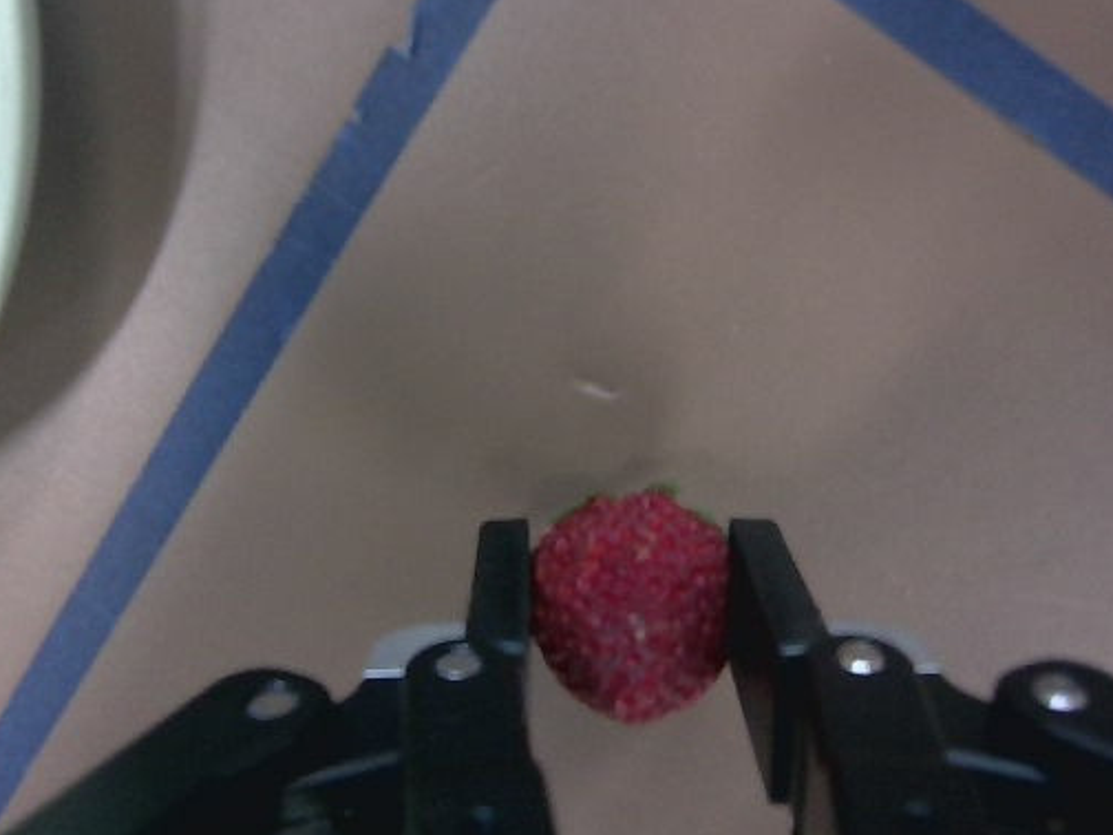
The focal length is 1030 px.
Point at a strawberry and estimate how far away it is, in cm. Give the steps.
Pixel: (630, 568)
Endpoints: (630, 495), (630, 721)
Size in pixels = 721 - 495 = 226 px
True size: about 3.1 cm
Depth = focal length * true size / size in pixels = 1030 * 3.1 / 226 = 14.1 cm
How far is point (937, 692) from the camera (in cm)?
10.9
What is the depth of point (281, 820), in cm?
10.0
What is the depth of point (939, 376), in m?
0.160
